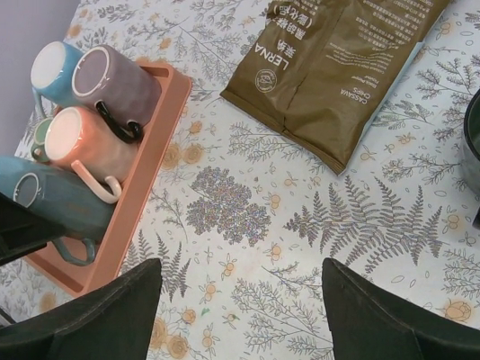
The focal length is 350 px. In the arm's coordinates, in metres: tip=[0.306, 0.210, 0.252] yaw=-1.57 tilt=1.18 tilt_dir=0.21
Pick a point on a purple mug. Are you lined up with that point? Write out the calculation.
Purple mug: pixel (111, 85)
Where the gripper would land, going straight down: (348, 294)
Gap right in the image ≈ -0.252 m
Gap up in the image ≈ 0.256 m
Image right, in the arm's axes = (cos(yaw), sin(yaw)) = (cos(-1.57), sin(-1.57)) = (0.001, -1.000)
Image up, in the arm's axes = (-sin(yaw), cos(yaw)) = (1.000, 0.001)
Move = gap right * image right + gap up * image up = -0.252 * (0.001, -1.000) + 0.256 * (1.000, 0.001) = (0.256, 0.252) m
Target = tip + move = (0.306, 0.210) + (0.256, 0.252) = (0.562, 0.462) m
Distance to move = sqrt(0.256^2 + 0.252^2) = 0.359 m
Lined up (within 0.02 m)? 0.359 >= 0.02, so no
